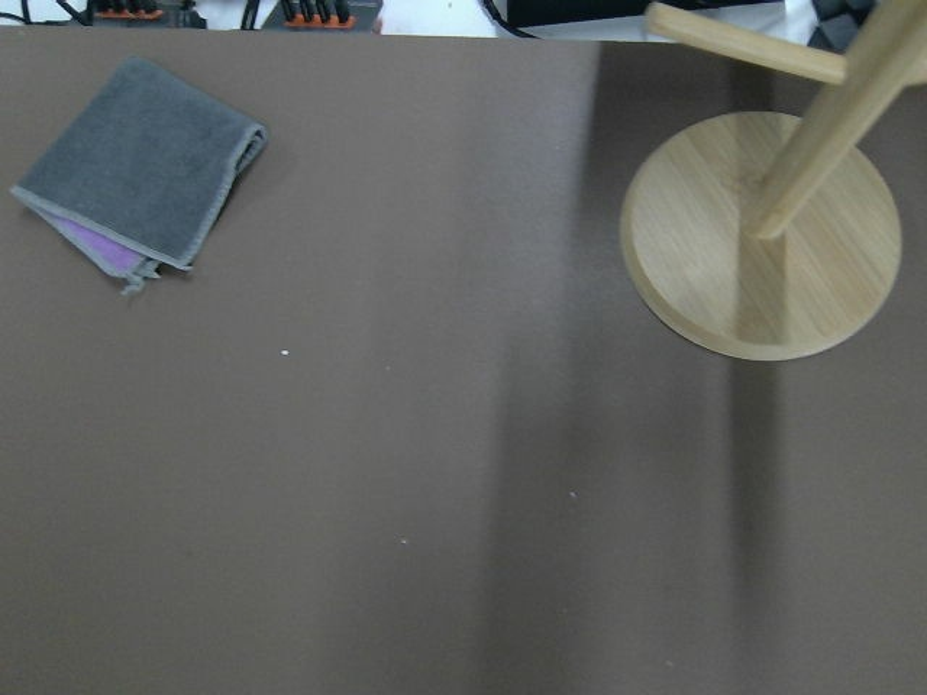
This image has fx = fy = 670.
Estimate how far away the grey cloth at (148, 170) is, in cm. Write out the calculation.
True size ≈ 12.4 cm
Edge pixels: (81, 250), (211, 97)
Apparent size = √((211 - 81)² + (250 - 97)²) = 201 px
Distance from the camera = focal length × true size / apparent size = 670 × 12.4 / 201 = 41.3 cm
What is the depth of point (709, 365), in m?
0.364
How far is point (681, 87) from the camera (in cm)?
41.3
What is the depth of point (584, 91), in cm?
41.8
